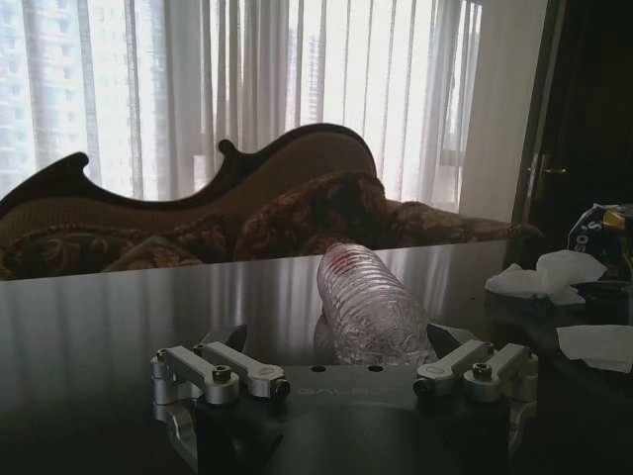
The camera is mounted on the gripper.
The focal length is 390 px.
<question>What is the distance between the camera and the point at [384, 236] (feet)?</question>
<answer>5.6 ft</answer>
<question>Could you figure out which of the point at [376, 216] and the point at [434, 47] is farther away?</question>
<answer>The point at [434, 47]</answer>
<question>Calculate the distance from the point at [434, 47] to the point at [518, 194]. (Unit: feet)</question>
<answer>4.3 ft</answer>
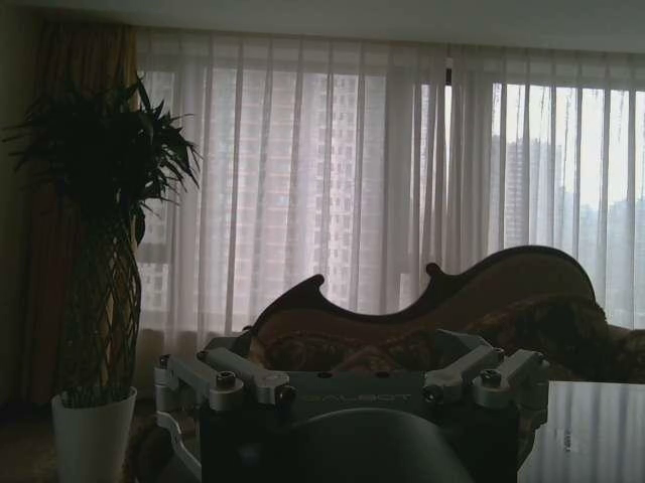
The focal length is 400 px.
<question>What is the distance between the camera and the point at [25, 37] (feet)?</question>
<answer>7.2 ft</answer>
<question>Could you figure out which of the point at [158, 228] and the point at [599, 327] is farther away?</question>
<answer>The point at [158, 228]</answer>
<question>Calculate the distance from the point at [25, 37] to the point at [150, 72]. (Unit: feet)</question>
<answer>2.1 ft</answer>
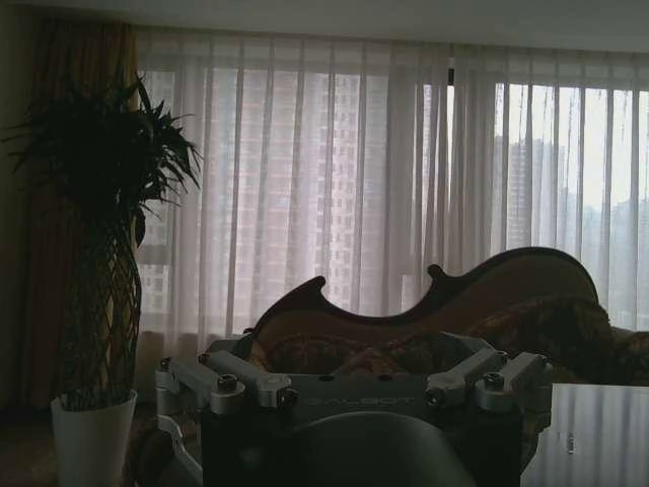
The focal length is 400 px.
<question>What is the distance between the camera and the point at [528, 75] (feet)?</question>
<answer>8.3 ft</answer>
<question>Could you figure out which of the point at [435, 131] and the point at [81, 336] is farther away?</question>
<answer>The point at [435, 131]</answer>
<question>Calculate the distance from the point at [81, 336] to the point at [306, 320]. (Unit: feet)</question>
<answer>3.1 ft</answer>
